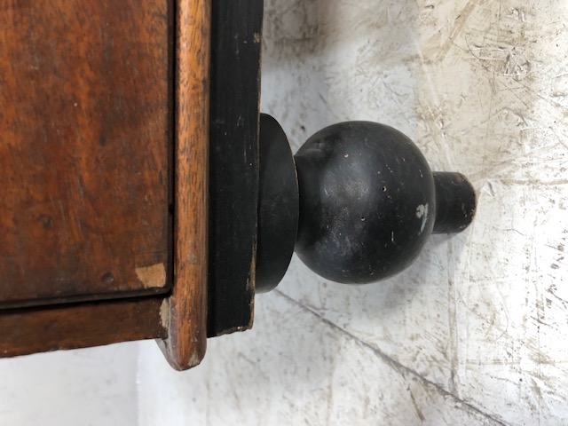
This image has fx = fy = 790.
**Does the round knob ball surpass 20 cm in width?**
Nope

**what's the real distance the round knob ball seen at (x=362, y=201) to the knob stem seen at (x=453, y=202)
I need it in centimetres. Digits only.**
9

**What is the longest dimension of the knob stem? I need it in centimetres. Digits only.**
4

